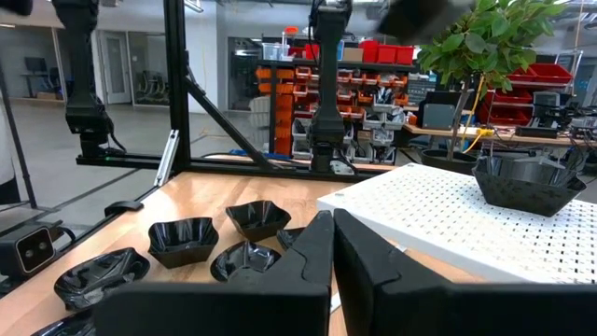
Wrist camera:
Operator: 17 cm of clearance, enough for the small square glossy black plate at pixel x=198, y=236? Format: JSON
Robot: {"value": true}
